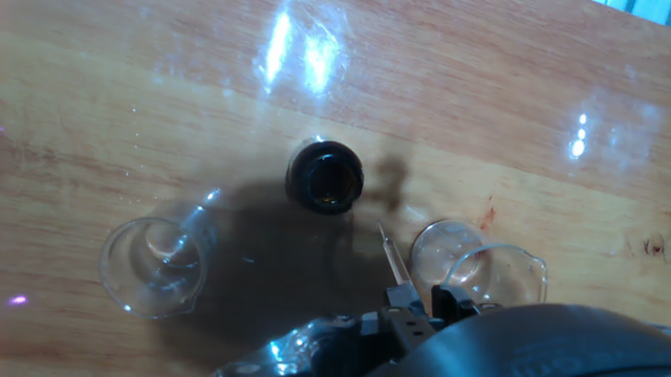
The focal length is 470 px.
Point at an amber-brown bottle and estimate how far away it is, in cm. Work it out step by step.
Location: (325, 173)
Endpoints: (289, 164), (362, 189)
Size in pixels = sqrt((362 - 289)^2 + (189 - 164)^2) = 77 px
Real size ≈ 5.6 cm
Distance = focal length * real size / size in pixels = 470 * 5.6 / 77 = 34.2 cm
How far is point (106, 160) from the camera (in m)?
0.397
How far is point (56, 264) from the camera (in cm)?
40.6
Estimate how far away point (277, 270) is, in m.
0.432
